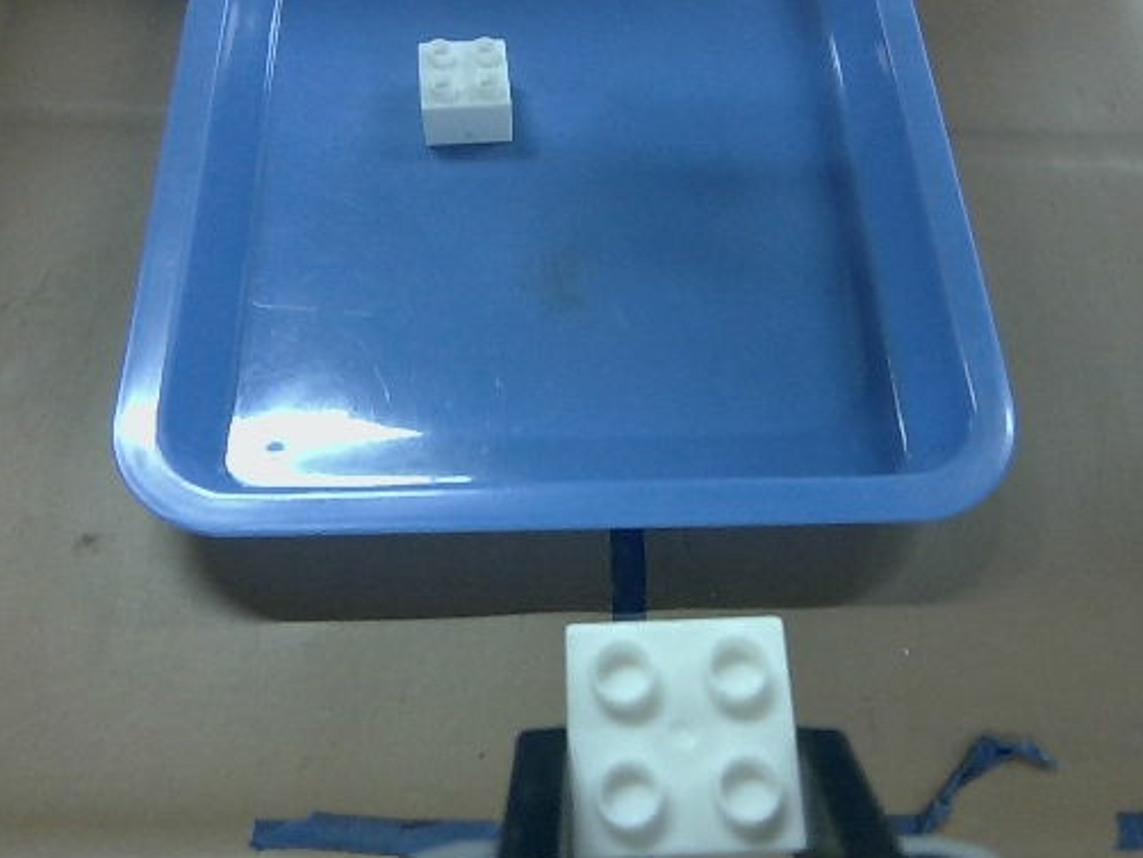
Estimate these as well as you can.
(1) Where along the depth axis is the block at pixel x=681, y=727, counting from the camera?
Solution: Roughly 14.6 cm.
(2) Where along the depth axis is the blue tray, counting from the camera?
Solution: Roughly 36.5 cm.
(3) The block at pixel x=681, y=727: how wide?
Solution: 3.1 cm, roughly.
